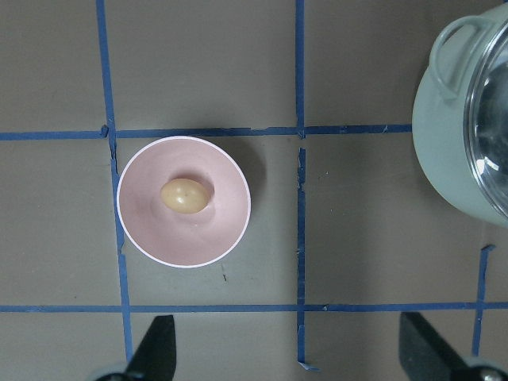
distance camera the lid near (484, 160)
approximately 13.1 inches

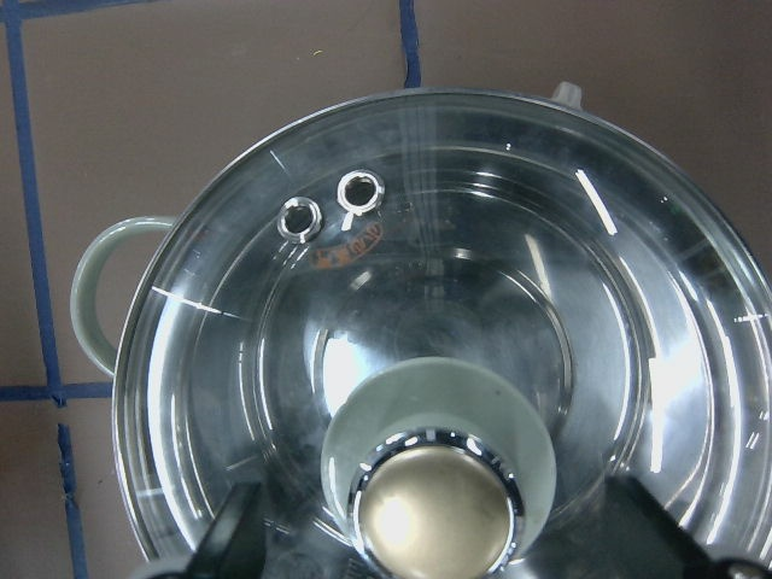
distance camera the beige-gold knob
approximately 5.4 inches

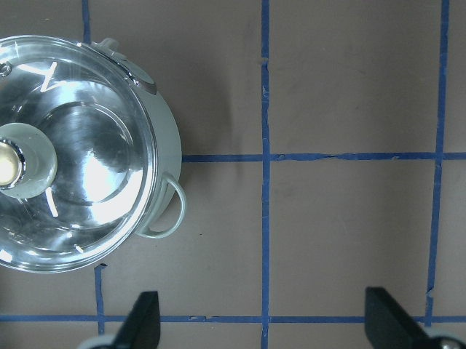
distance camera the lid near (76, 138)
approximately 16.6 inches

